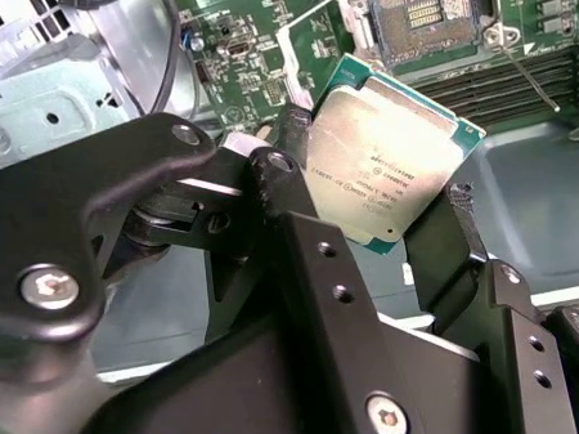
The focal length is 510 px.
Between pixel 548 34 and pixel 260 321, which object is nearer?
pixel 260 321

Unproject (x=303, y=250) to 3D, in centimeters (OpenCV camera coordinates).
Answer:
(0.2, 0.6, 8.5)

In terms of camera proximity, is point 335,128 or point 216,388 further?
point 335,128

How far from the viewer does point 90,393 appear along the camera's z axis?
0.07 metres

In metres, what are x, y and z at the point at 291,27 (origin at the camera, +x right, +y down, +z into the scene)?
(0.001, -0.111, 0.297)

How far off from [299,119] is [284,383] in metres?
0.08

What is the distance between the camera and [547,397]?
0.08 m

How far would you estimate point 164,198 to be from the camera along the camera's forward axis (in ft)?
0.34

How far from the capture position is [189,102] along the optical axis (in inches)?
13.75

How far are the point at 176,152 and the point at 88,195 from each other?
0.076ft

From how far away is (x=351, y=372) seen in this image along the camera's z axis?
0.07 meters

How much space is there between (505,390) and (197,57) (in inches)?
11.07

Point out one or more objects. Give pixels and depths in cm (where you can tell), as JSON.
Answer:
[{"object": "cpu", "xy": [399, 143], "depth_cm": 13.8}, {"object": "thin wire lever", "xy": [526, 74]}]

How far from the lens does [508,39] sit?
285 mm

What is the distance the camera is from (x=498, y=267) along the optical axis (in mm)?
119

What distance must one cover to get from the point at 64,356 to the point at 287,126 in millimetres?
85

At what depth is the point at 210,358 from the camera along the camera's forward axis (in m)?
0.07

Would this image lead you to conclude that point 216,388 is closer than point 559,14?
Yes
